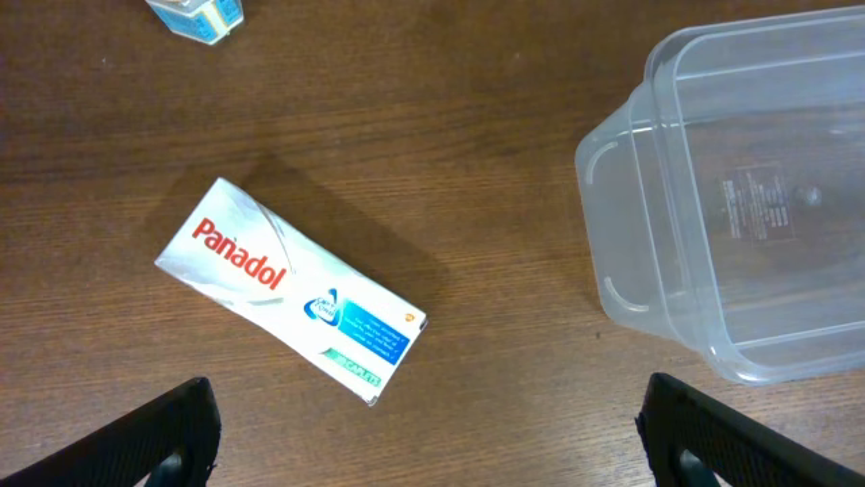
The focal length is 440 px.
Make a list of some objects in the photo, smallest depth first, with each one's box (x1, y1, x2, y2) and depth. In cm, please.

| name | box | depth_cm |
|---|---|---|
| white Panadol box | [155, 179, 426, 404] | 20.3 |
| clear plastic container | [576, 7, 865, 384] | 26.2 |

